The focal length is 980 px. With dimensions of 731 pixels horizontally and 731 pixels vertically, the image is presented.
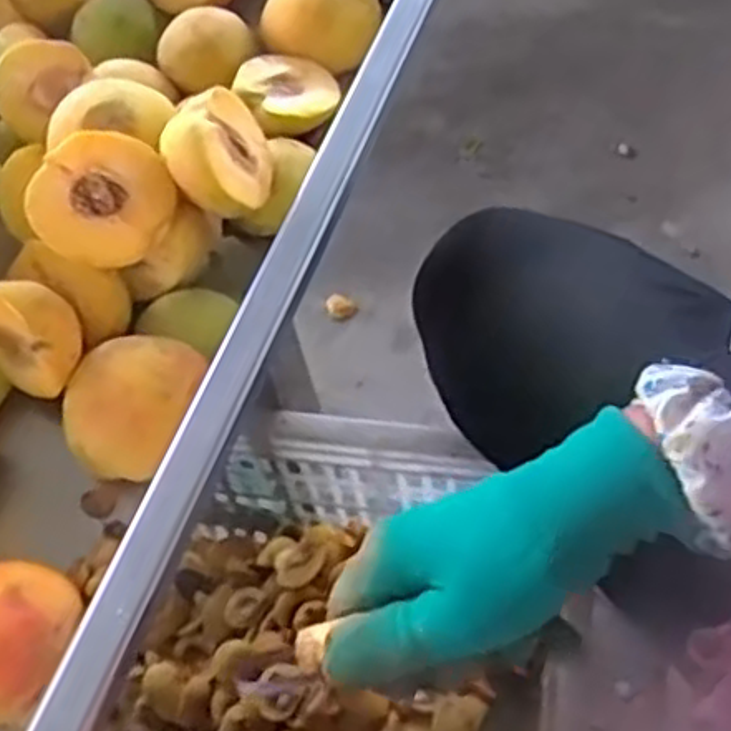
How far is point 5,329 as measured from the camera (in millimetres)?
465

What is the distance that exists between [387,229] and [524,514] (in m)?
0.667

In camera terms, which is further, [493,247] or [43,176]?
[493,247]

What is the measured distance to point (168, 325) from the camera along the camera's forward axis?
498 mm

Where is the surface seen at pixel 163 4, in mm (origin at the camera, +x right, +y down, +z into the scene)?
(-133, -237, 619)

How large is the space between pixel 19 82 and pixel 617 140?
709 mm

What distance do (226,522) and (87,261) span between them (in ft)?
1.268

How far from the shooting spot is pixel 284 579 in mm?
726

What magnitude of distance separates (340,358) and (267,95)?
434 mm

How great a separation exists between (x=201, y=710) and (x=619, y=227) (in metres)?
0.596

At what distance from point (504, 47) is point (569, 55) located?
0.079 metres

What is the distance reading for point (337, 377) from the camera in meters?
0.952

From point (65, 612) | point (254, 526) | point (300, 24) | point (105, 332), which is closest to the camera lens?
point (65, 612)

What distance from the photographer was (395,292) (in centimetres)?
98.2

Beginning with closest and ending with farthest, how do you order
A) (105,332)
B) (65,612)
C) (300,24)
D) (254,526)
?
1. (65,612)
2. (105,332)
3. (300,24)
4. (254,526)

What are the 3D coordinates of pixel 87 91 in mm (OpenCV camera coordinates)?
(-146, -144, 503)

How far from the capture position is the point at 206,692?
74.1cm

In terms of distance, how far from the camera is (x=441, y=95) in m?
1.085

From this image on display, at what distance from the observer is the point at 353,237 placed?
101.9cm

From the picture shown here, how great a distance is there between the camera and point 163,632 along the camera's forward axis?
30.57 inches

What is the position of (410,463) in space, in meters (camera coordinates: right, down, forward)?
(0.029, 0.059, 0.639)

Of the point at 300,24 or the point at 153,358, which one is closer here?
the point at 153,358
